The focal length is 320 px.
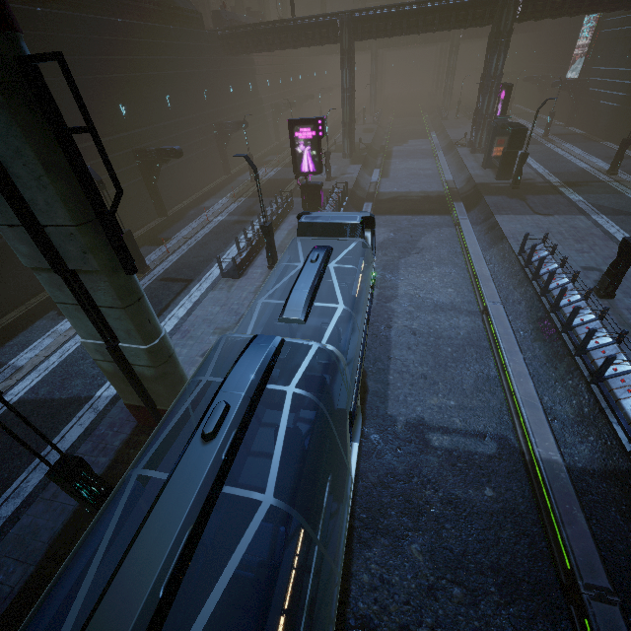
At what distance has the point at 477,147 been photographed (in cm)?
3472

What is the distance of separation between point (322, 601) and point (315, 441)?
9.12 ft

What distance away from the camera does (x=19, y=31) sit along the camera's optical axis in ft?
14.4

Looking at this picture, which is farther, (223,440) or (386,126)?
(386,126)

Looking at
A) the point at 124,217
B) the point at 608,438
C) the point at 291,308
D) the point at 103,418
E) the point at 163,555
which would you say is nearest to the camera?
the point at 163,555

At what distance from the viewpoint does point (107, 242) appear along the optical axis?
5957mm

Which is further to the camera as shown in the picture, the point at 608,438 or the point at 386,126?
the point at 386,126

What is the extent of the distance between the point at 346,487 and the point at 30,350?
1477 centimetres

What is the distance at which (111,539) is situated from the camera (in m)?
3.74

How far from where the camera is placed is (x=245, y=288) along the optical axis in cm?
1587

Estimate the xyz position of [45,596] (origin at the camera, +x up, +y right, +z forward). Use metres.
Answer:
(-6.03, -5.77, 6.75)

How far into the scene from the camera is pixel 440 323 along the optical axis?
14.2 meters

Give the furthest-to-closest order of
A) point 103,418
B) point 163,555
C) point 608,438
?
point 103,418, point 608,438, point 163,555

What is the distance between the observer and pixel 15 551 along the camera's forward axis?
24.5ft

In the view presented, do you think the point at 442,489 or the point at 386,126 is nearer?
the point at 442,489

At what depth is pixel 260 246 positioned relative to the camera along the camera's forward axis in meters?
19.1

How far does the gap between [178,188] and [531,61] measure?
64612 millimetres

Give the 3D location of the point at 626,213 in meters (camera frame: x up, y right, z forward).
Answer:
(6.18, 18.83, 19.09)

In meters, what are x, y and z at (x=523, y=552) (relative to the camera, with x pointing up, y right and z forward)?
(-5.69, 4.98, 7.57)

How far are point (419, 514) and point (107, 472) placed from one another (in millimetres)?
8625

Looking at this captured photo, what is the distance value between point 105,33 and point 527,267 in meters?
28.2

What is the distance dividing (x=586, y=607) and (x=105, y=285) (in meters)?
11.5

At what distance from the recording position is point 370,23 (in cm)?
2869
